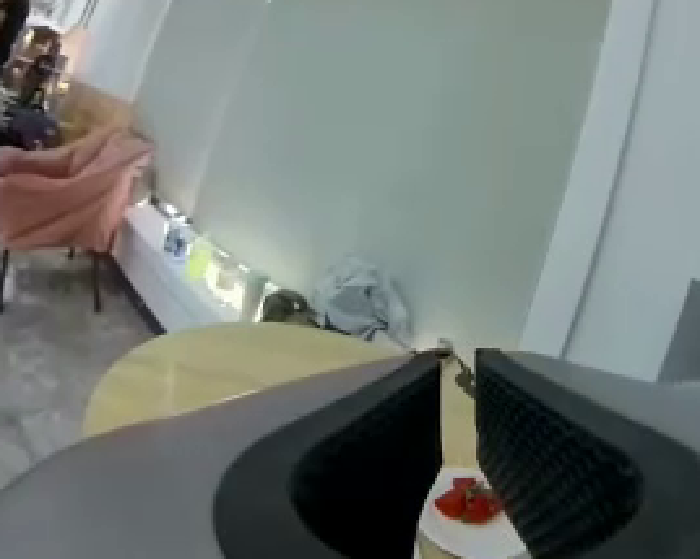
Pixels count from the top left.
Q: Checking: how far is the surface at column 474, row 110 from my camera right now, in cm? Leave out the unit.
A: 102
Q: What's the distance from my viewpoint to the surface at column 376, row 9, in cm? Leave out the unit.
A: 127
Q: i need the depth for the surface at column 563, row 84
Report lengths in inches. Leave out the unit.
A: 33
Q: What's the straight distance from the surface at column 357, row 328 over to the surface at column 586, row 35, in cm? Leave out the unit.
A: 106
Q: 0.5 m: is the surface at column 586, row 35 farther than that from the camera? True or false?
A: True.
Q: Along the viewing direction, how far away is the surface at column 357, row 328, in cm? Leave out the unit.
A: 121
